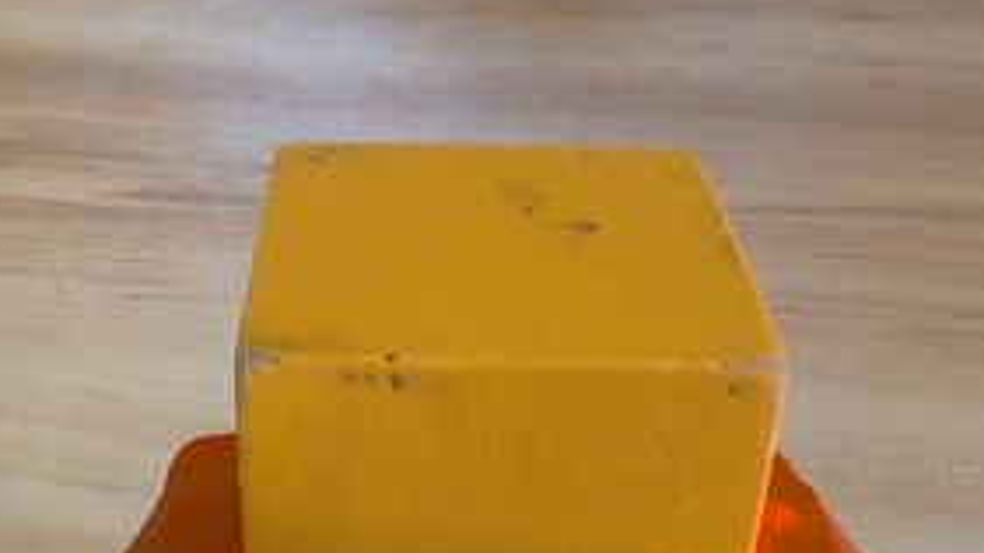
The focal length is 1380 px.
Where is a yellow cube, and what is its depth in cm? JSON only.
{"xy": [509, 348], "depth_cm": 10.7}
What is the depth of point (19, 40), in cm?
25.8
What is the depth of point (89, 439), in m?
0.296
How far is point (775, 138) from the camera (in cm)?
25.8
